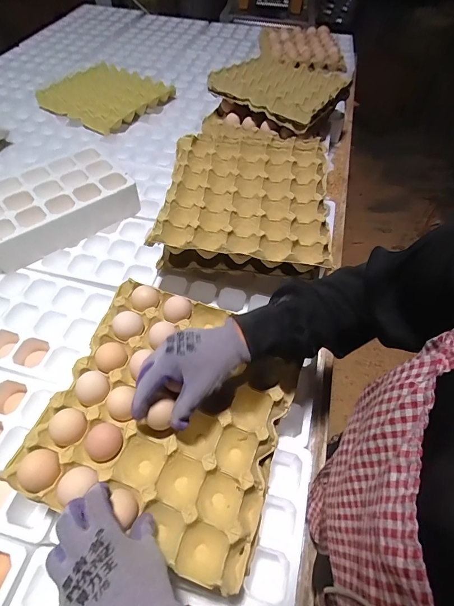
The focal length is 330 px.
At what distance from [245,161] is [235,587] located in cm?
64.8

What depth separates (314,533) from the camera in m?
0.439

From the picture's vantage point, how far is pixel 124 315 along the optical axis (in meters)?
0.476

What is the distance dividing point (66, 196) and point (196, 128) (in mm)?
523

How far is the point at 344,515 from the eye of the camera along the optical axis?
11.40 inches

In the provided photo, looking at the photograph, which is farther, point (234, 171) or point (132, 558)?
point (234, 171)

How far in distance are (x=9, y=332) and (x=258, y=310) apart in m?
0.453

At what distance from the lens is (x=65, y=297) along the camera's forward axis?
0.612 meters

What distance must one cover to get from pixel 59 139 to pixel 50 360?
0.721 meters

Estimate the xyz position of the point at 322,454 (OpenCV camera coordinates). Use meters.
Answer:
(0.146, 0.232, 0.514)

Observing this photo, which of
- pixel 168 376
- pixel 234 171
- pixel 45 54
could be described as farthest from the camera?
pixel 45 54

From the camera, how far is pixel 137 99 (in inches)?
40.07

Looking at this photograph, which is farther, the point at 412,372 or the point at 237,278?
the point at 237,278

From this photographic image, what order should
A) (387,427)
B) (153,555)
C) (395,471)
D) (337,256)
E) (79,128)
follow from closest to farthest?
(395,471) → (387,427) → (153,555) → (337,256) → (79,128)

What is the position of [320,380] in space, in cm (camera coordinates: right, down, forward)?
(16.6, 13.7, 59.6)

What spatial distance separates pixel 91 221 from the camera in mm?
685

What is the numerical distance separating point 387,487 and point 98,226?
0.672 metres

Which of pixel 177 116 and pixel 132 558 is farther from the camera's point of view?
pixel 177 116

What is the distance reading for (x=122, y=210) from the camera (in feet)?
2.345

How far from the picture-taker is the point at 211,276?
630 millimetres

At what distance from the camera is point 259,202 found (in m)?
0.581

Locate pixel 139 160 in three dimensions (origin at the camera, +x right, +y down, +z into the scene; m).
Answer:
(-0.233, -0.382, 0.897)

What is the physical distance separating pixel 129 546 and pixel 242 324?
0.221 meters
